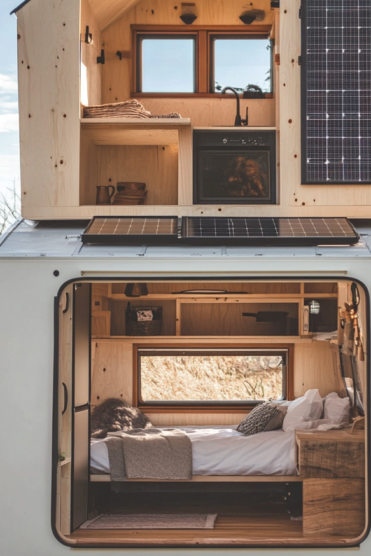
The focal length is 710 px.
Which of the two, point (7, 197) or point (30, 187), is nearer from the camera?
point (30, 187)

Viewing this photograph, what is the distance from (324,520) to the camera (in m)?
4.65

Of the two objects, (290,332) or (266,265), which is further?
(290,332)

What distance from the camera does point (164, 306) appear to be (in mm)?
7489

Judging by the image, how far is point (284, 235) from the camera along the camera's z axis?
448 centimetres

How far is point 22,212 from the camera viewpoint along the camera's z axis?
16.9 feet

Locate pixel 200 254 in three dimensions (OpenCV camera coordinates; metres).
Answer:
(0.10, -0.14, 4.37)

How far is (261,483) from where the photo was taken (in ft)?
19.5

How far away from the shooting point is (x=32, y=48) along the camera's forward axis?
17.0 ft

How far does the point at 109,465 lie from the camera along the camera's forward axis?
5.94m

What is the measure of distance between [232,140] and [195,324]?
259cm

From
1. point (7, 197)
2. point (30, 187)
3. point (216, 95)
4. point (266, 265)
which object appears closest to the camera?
point (266, 265)

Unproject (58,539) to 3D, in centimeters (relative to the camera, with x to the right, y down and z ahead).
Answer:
(-74, 154, 425)

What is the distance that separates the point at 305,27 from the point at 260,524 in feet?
12.1

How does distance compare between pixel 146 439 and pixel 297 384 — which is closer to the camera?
pixel 146 439

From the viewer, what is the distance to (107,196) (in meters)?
5.84

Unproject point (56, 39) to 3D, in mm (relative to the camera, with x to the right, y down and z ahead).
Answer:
(-939, -1741, 5171)

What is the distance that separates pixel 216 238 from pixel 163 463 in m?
2.37

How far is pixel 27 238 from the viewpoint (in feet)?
15.5

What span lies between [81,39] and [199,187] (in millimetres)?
1431

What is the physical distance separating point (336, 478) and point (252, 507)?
1.39 meters

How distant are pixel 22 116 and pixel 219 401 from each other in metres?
3.67

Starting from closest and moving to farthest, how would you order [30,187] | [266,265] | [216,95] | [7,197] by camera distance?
[266,265] < [30,187] < [216,95] < [7,197]
